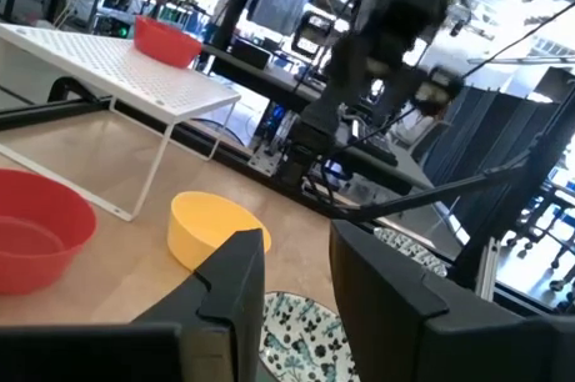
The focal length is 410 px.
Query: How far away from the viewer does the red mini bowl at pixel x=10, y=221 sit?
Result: 14.1 inches
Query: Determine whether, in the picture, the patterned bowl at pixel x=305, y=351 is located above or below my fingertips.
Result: below
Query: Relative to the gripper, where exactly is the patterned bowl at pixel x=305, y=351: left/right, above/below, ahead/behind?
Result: right: 1.3 inches, then down: 8.7 inches, then forward: 7.1 inches
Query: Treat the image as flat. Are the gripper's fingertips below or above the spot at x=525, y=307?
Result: above
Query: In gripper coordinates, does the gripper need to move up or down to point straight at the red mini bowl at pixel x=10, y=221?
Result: down
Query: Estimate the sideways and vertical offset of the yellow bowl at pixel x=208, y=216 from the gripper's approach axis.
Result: left: 2.7 inches, then down: 6.7 inches
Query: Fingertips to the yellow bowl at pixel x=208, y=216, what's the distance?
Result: 15.2 inches
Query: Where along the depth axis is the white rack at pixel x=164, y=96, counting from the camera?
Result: 17.8 inches
